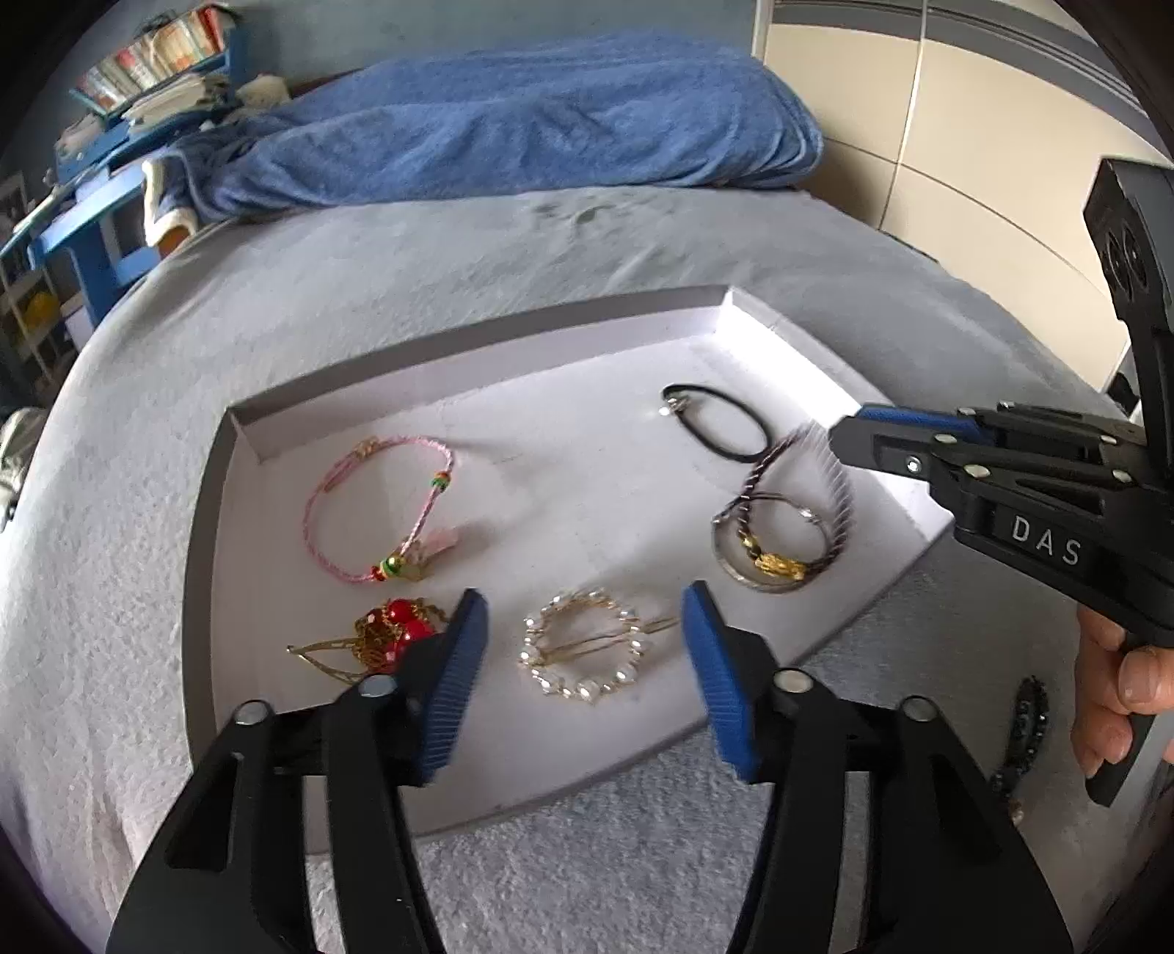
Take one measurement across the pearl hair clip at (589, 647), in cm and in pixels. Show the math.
Physical size ~ 3.8 cm
Edges: (524, 622), (638, 666)
Apparent size = sqrt((638 - 524)**2 + (666 - 622)**2) = 122 px
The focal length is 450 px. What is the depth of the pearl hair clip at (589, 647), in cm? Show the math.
Depth = focal length * physical size / apparent size = 450 * 3.8 / 122 = 14.0 cm
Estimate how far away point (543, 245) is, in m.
0.386
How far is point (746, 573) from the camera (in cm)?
15.7
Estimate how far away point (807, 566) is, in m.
0.157
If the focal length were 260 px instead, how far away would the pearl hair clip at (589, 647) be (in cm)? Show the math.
Depth = focal length * physical size / apparent size = 260 * 3.8 / 122 = 8.1 cm
